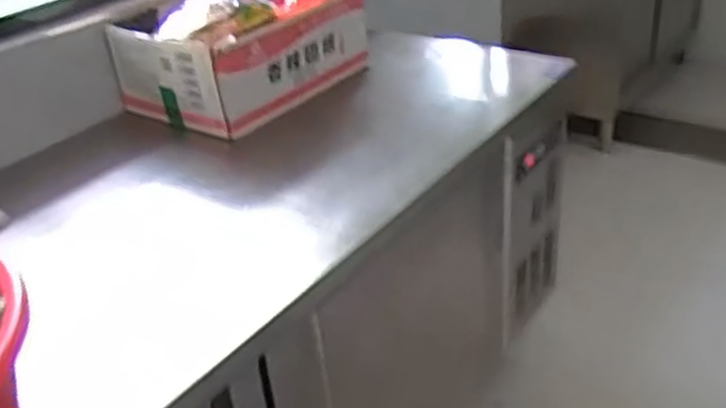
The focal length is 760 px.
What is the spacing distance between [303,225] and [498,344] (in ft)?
2.33

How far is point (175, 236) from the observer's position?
1.18m

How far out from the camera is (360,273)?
3.778ft

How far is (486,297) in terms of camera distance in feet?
5.31

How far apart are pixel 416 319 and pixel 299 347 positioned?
334 millimetres

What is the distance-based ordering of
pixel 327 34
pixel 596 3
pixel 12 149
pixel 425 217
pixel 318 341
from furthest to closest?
pixel 596 3, pixel 327 34, pixel 12 149, pixel 425 217, pixel 318 341

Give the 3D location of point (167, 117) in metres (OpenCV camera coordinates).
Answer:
(-0.390, -0.172, 1.534)

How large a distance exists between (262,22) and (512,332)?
897 millimetres

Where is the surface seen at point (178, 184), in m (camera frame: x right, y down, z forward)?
(-0.323, -0.033, 1.342)

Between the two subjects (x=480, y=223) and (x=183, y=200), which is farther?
(x=480, y=223)

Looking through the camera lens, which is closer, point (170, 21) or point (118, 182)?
point (118, 182)

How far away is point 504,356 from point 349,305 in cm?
71.8

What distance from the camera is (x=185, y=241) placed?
116.2cm

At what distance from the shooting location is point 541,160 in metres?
1.65

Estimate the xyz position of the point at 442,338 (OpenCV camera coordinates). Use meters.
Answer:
(0.154, 0.260, 1.466)

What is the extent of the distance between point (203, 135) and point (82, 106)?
0.28 meters

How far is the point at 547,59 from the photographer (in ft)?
5.48

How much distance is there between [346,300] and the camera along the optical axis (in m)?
1.14

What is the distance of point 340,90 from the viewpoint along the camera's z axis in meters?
1.71

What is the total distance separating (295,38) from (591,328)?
0.98 m

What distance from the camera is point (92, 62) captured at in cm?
151.1

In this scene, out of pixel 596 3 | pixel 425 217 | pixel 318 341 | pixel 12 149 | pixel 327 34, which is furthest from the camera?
pixel 596 3

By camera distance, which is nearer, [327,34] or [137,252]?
[137,252]
